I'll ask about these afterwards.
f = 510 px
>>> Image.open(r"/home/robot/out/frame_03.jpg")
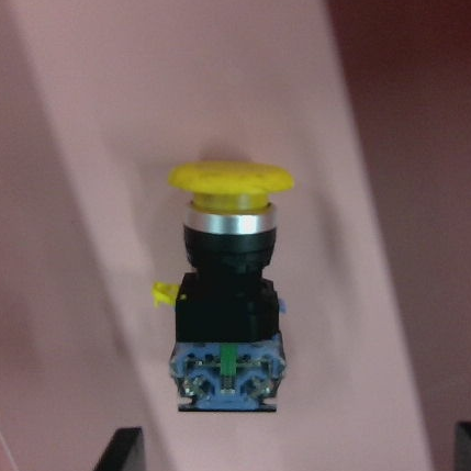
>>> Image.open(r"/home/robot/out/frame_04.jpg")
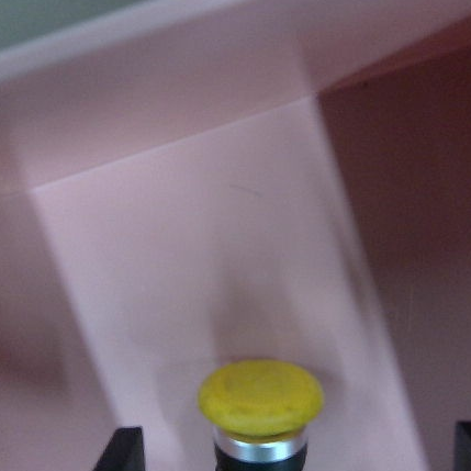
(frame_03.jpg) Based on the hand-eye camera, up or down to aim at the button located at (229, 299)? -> Up
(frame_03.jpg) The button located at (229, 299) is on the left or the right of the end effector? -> Left
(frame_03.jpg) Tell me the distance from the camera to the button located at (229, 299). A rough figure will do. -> 15 centimeters
